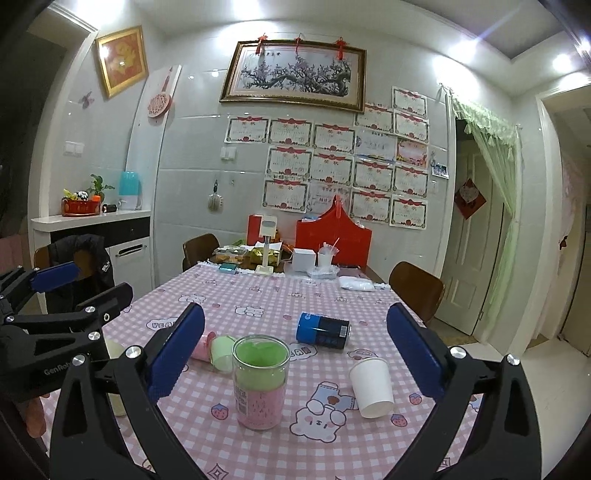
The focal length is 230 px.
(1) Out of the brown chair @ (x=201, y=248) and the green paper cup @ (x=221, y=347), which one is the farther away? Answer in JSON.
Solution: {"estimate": "brown chair"}
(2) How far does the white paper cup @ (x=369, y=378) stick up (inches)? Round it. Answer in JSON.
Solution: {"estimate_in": 3}
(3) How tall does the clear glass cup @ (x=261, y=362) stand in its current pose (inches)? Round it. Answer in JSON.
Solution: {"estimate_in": 5}
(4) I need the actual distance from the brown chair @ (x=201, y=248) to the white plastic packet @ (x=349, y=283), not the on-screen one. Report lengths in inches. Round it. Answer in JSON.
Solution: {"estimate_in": 29}
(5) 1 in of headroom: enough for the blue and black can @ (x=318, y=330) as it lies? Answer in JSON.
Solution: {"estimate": false}
